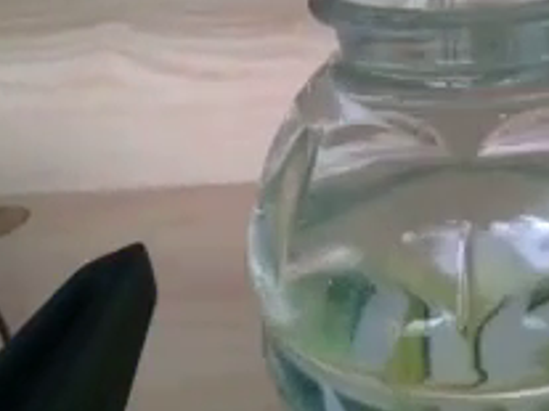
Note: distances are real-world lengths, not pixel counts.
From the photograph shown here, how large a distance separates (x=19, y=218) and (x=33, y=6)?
12.4cm

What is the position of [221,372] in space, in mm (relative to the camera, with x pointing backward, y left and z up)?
(-379, 22, -73)

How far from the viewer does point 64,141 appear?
56.7 cm

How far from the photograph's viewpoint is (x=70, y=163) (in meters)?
0.573

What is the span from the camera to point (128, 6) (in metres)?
0.513

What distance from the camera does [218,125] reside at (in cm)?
53.7

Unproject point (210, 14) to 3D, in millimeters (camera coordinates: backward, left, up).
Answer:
(-503, 32, 103)

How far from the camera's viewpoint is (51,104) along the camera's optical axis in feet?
1.826

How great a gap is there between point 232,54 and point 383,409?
43.2 cm

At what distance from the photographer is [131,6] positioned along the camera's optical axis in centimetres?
51.2

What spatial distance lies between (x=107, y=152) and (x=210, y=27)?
10.9cm

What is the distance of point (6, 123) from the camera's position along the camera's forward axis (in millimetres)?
570

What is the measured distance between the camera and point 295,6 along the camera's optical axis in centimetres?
48.8

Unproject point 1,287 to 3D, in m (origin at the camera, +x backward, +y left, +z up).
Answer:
(-0.481, 0.140, -0.045)

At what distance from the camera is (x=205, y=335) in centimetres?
40.8
